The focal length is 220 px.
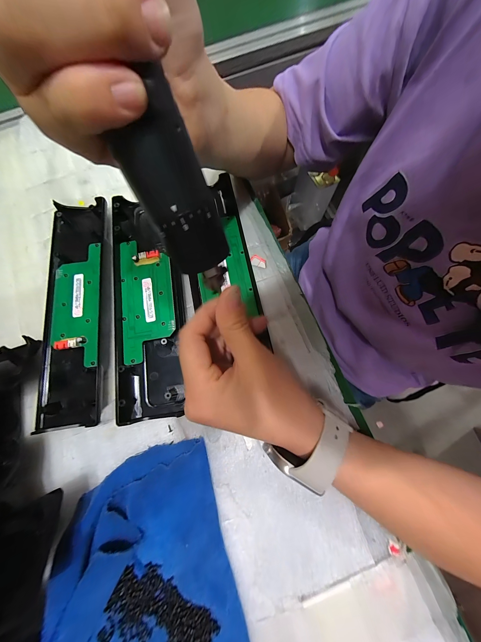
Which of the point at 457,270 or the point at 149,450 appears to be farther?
the point at 149,450

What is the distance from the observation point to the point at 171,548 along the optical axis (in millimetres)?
188

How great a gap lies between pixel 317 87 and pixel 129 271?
26.0 cm

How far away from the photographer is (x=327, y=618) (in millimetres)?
176

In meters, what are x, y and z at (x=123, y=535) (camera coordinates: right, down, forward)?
(-0.096, 0.176, 0.183)

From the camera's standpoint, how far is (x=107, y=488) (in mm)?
193

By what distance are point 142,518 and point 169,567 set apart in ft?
0.143

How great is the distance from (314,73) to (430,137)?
0.128 m

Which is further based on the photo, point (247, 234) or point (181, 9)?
point (247, 234)

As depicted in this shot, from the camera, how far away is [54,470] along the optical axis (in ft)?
0.680

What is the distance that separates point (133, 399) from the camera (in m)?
0.217

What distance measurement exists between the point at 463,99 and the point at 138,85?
0.209 m

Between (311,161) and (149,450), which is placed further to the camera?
(311,161)

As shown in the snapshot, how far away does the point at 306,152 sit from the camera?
25.4 cm

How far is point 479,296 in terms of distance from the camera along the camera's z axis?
17.3 cm

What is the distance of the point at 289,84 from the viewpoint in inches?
9.17

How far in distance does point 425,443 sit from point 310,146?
3.926 ft

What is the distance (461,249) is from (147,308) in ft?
0.918

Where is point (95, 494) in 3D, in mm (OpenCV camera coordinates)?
(-124, 148, 191)

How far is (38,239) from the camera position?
0.271 metres

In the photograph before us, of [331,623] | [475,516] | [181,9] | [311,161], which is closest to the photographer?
[181,9]

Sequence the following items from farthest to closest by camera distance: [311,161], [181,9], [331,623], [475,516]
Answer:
[311,161]
[331,623]
[475,516]
[181,9]

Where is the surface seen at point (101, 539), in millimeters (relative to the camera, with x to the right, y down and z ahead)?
(-110, 172, 176)
